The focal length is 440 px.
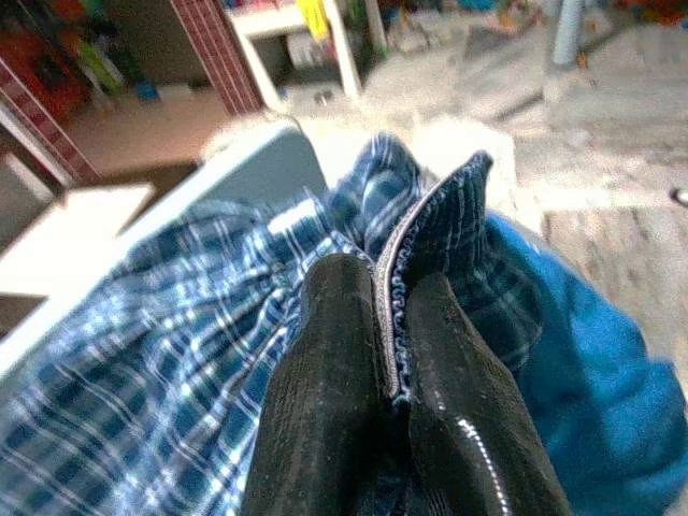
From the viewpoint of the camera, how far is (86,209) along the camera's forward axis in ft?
2.859

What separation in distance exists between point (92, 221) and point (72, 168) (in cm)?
37.5

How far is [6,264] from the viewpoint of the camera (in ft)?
2.671

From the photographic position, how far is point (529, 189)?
115.2 cm

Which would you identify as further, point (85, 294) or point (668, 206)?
point (668, 206)

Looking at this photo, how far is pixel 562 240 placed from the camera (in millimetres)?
1018

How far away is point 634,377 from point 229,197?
0.334 metres

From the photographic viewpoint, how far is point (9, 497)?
17.4cm

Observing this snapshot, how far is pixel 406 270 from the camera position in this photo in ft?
0.273

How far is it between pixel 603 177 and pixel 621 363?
1.099 m

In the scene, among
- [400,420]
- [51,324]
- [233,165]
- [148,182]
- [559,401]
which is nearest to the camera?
[400,420]

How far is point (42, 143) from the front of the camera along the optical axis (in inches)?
40.87

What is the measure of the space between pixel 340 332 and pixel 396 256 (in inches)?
0.92

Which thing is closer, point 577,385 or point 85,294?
point 577,385

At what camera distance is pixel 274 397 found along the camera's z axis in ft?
0.197

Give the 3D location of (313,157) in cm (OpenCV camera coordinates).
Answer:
(-3.8, -10.6, 46.6)

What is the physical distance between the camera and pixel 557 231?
1039 mm

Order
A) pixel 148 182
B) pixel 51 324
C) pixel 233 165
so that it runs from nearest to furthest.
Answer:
pixel 51 324
pixel 233 165
pixel 148 182

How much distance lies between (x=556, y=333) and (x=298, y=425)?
0.162 m

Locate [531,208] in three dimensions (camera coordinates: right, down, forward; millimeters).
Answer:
(469, -124, 1110)

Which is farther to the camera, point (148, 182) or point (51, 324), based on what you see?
point (148, 182)

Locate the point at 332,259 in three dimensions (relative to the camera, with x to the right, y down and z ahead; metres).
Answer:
(-0.003, 0.001, 0.080)
